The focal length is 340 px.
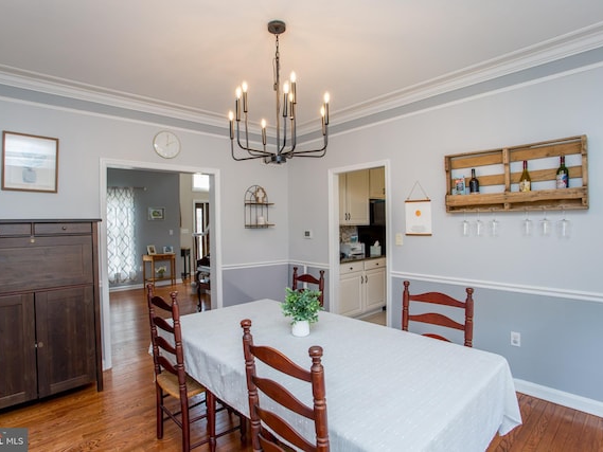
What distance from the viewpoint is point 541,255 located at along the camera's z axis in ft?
8.82

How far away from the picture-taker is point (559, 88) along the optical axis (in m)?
2.58

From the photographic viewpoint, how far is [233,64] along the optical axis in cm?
269

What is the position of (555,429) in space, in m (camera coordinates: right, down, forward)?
(1.70, 1.36, 2.33)

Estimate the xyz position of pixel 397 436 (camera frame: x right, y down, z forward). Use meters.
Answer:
(0.30, 0.65, 1.07)

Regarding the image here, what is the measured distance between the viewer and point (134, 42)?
7.69 feet

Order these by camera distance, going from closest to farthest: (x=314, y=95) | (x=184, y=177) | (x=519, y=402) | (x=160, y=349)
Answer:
(x=160, y=349)
(x=519, y=402)
(x=314, y=95)
(x=184, y=177)

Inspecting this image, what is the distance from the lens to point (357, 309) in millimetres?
4755

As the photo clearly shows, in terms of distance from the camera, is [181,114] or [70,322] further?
[181,114]

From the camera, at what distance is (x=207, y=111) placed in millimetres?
3807

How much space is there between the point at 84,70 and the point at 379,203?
415 centimetres

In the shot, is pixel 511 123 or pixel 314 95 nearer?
pixel 511 123

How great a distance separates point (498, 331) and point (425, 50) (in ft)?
7.66

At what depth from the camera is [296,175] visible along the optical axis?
4691 mm

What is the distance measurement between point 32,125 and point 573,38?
168 inches

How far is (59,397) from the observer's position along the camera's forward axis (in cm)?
278

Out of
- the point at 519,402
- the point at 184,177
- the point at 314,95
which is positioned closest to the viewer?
the point at 519,402

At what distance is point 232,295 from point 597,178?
3625 millimetres

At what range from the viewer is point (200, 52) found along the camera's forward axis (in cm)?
250

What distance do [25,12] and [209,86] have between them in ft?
4.53

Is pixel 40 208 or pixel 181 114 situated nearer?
pixel 40 208

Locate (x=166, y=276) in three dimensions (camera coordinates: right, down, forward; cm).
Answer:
(-309, 116, 777)

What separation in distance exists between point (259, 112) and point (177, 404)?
3.02 m
